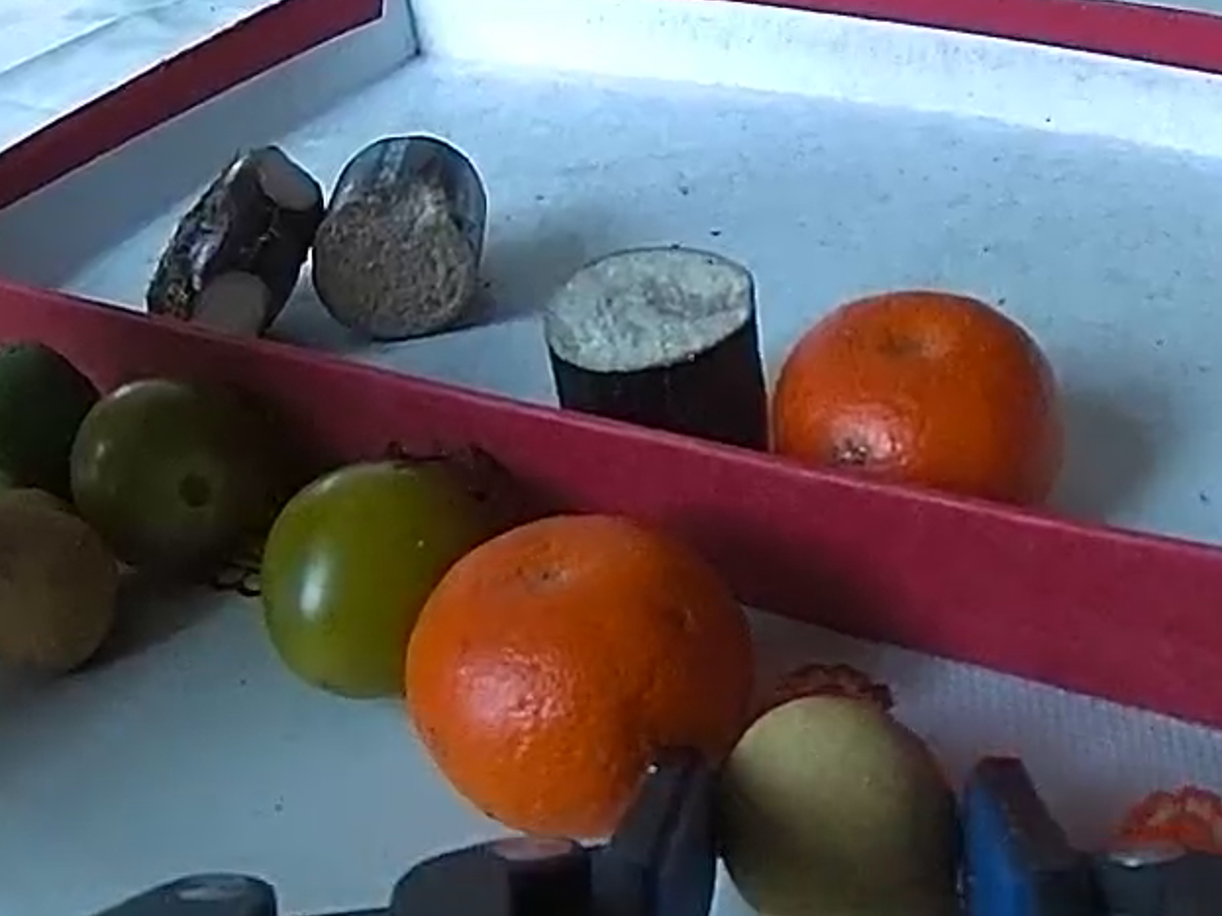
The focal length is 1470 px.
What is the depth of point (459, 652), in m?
0.17
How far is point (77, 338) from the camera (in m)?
0.24
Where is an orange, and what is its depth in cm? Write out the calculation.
Location: (579, 646)
Edges: (436, 762), (713, 573)
Size in the image = sqrt((713 - 436)^2 + (762 - 573)^2) = 335 px
Physical size: about 4.1 cm
Distance from the camera = focal length * physical size / size in the image = 1470 * 4.1 / 335 = 18.0 cm
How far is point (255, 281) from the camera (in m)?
0.26
